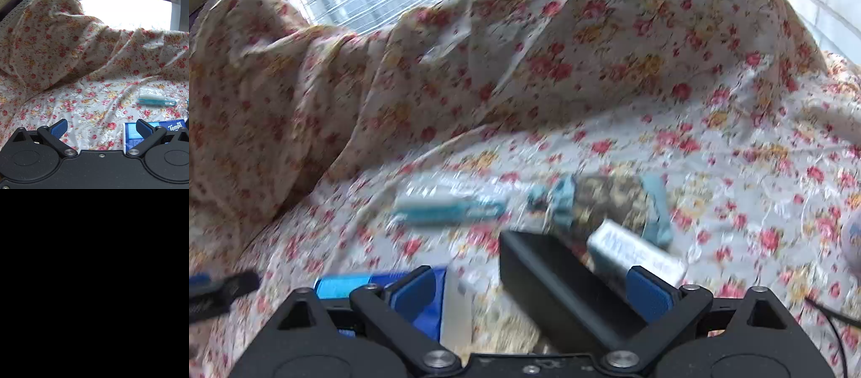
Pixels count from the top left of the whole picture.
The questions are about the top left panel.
**The floral cloth located at (86, 102) from the spot at pixel (173, 146), distance? Give it in cm. Return JSON.**
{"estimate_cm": 31.7}

**The floral cloth located at (86, 102) vs the comb located at (156, 101): is the first one nearer the camera? Return JSON.**
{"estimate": false}

**For this image, is the camera closer to the spot at pixel (173, 146) or not, when compared with the spot at pixel (156, 66)? Return JSON.**
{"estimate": true}

**For this image, determine the depth of the spot at pixel (99, 96). Give it in cm. Return JSON.**
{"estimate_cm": 36.6}

**Say the depth of the spot at pixel (24, 111). Give it in cm. Return JSON.**
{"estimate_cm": 37.5}

**Now find how far the comb located at (156, 101) is from the spot at pixel (99, 96). Give it in cm. Return JSON.**
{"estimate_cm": 19.0}

**Say how far the spot at pixel (156, 66) is from the spot at pixel (24, 111). Give it in cm. Return JSON.**
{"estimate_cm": 56.3}

